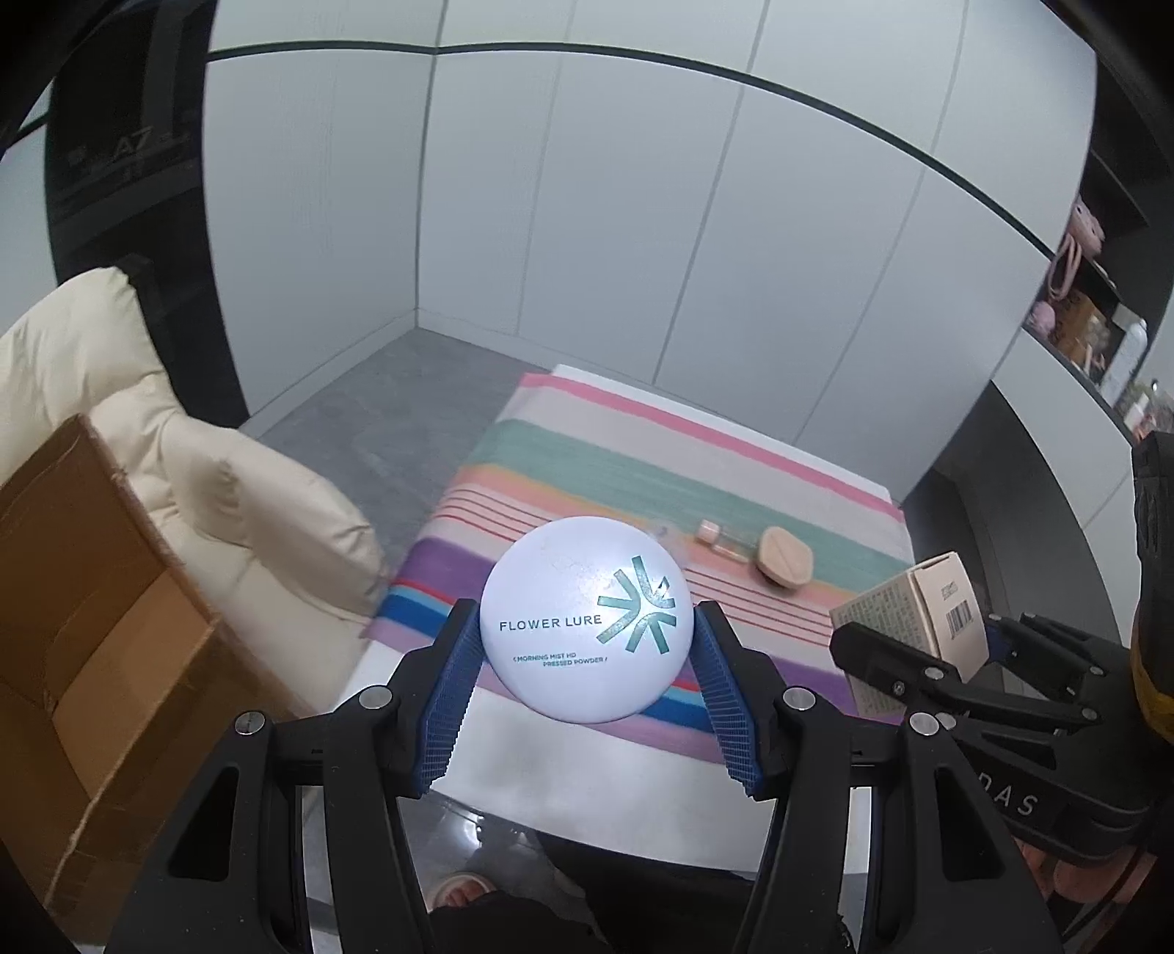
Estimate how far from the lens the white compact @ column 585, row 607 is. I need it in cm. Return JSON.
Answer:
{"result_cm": 11.2}
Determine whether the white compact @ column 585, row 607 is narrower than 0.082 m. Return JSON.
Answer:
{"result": true}
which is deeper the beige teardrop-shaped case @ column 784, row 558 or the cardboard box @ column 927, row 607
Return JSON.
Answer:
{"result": "beige teardrop-shaped case"}
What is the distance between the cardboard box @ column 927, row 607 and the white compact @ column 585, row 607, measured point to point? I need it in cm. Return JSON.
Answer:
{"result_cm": 12.0}
